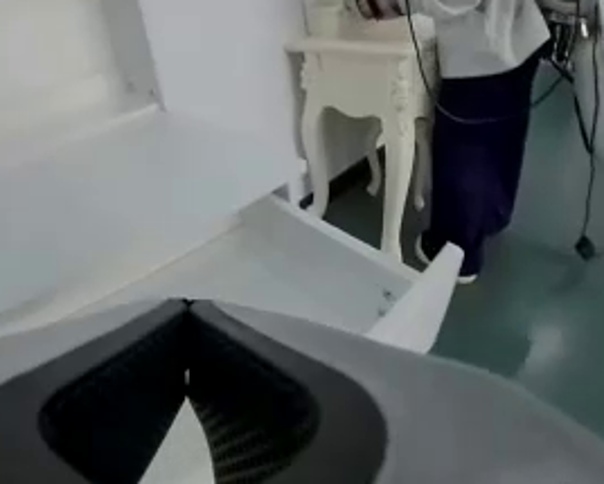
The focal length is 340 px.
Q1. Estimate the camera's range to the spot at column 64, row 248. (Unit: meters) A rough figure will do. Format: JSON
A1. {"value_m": 0.31}

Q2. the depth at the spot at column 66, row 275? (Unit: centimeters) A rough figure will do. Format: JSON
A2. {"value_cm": 28}

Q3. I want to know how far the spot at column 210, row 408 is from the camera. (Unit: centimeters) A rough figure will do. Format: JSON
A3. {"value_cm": 11}

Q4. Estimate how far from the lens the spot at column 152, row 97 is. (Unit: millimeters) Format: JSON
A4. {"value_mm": 627}

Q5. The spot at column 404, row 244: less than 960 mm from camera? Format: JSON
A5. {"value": false}

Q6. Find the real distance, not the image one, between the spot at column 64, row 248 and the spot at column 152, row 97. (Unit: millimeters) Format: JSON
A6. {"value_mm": 455}

